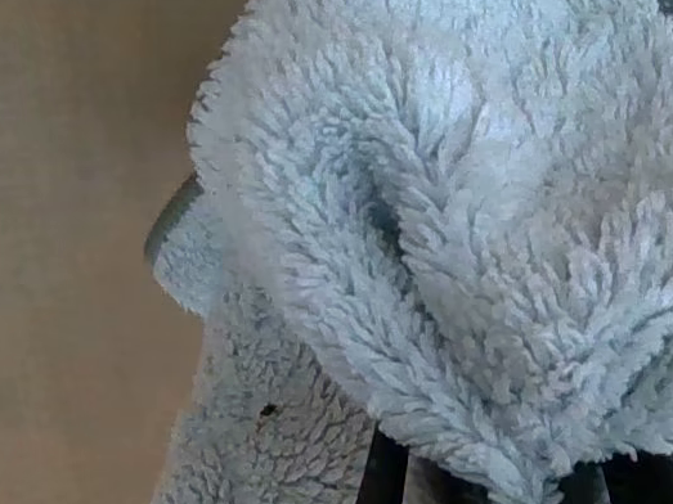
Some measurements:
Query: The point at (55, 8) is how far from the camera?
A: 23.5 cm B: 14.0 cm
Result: A: 23.5 cm
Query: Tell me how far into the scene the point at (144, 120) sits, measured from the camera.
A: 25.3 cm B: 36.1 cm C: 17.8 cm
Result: A: 25.3 cm
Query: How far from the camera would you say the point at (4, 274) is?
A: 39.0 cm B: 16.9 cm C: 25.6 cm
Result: C: 25.6 cm
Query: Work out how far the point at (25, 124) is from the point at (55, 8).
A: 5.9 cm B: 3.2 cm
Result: B: 3.2 cm
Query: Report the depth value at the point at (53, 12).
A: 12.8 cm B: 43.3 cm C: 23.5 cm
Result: C: 23.5 cm
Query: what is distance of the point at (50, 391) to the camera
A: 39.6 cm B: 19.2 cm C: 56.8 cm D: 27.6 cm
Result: D: 27.6 cm
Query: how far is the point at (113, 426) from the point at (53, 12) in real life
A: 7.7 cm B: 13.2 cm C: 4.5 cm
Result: B: 13.2 cm
